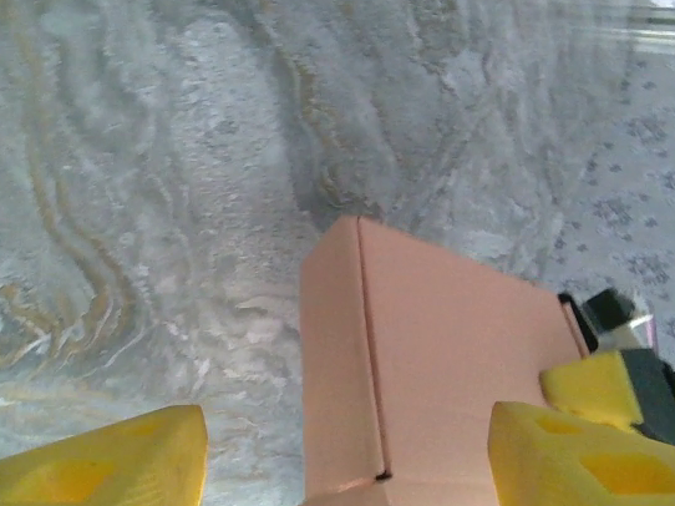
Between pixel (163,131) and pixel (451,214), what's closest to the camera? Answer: Pixel (163,131).
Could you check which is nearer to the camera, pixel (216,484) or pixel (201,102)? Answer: Pixel (201,102).
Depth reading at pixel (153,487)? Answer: Approx. 7.1 centimetres.
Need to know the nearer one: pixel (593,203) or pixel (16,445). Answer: Pixel (16,445).
